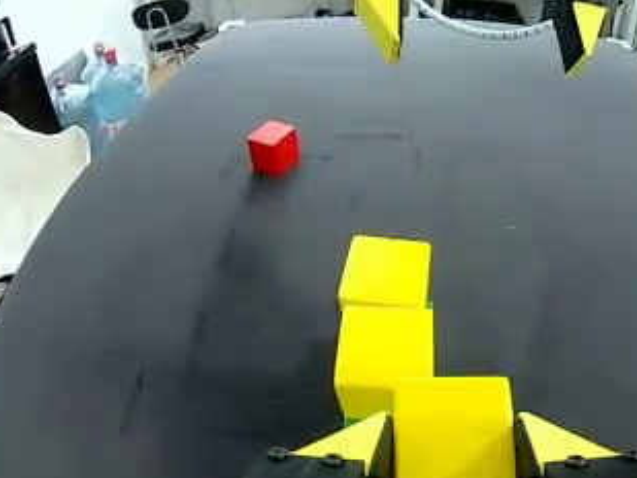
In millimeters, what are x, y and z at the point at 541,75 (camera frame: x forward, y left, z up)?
(453, -259, 207)

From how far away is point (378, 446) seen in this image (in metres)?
0.09

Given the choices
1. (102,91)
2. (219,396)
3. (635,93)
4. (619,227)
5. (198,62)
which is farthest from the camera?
(102,91)

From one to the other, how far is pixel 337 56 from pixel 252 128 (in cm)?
18.5

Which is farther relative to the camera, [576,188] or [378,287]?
[576,188]

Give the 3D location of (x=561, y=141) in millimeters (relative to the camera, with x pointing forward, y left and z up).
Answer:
(351, -221, 95)

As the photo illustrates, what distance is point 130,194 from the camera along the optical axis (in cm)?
37.3

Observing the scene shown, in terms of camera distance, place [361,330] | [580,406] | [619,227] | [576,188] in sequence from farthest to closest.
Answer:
[576,188] > [619,227] > [580,406] > [361,330]

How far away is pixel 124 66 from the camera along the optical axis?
69.43 inches

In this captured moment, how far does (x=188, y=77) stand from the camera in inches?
21.50

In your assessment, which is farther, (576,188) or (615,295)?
(576,188)

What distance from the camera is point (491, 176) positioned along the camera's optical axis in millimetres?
325

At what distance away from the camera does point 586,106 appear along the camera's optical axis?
15.55 inches

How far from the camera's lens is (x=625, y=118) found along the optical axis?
0.38 m

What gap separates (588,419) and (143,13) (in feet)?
7.42

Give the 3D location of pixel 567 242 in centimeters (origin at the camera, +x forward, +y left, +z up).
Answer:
(26.6, -17.1, -0.1)

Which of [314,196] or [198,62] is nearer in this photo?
[314,196]

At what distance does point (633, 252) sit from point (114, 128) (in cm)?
207.3

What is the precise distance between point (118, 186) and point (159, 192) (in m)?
0.06

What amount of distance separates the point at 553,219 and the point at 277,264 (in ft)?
0.66

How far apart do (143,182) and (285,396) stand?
25.5 cm

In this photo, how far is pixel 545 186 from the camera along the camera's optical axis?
30.8cm

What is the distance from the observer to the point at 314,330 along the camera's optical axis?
0.816 ft
